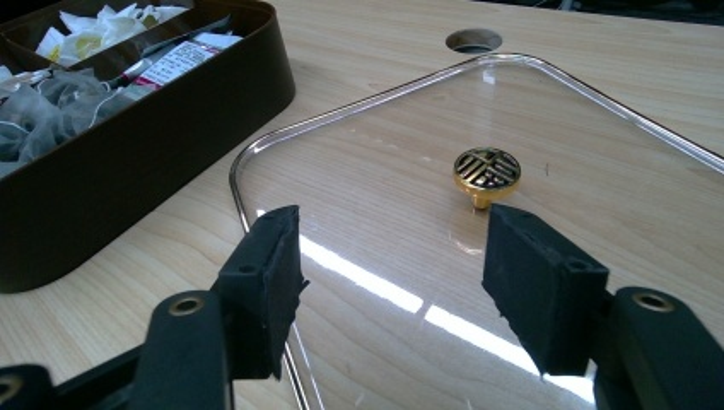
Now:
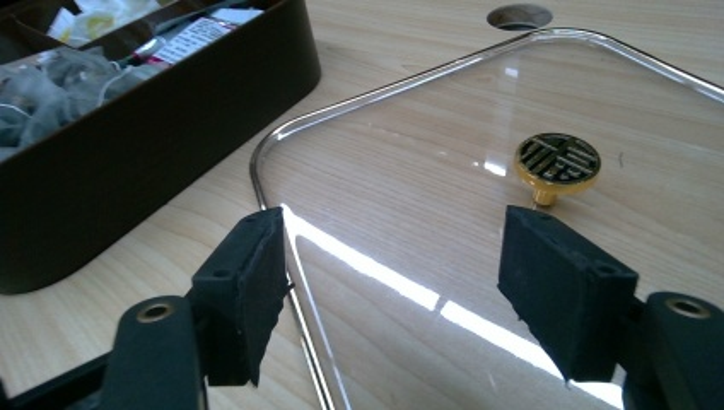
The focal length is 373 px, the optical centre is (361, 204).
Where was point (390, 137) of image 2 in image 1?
[354, 150]
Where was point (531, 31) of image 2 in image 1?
[480, 55]
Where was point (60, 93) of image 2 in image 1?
[56, 111]
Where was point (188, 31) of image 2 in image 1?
[173, 54]
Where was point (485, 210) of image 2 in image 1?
[433, 213]
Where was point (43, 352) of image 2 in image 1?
[44, 342]
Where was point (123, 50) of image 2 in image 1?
[112, 70]
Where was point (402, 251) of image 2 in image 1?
[361, 249]
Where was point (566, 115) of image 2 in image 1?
[505, 130]
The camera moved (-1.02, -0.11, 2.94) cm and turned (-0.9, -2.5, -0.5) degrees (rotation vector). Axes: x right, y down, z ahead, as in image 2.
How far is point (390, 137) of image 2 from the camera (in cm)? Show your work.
Same point in image 1: (354, 150)
Lens distortion: small
Corrected for the turn = (354, 150) rotated by (0.9, 2.5, 0.5) degrees = (371, 144)
Disparity in x = 371 − 390 = -19 px
Pixels from centre = 371 − 361 = 10 px
Depth = (focal length × move right − pixels from centre × move ahead) / disparity = (373 × (-1.02) − 10 × 2.94) / (-19) = (-380.46 − 29.4) / (-19) = -409.86 / (-19) = 21.6 cm
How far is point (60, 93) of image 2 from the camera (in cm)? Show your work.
Same point in image 1: (56, 111)
Lens distortion: small
Corrected for the turn = (56, 111) rotated by (0.9, 2.5, 0.5) degrees = (82, 105)
Disparity in x = 82 − 60 = 22 px
Pixels from centre = 82 − 361 = -279 px
Depth = (focal length × move right − pixels from centre × move ahead) / disparity = (373 × (-1.02) − (-279) × 2.94) / 22 = (-380.46 − (-820.26)) / 22 = 439.8 / 22 = 20.0 cm
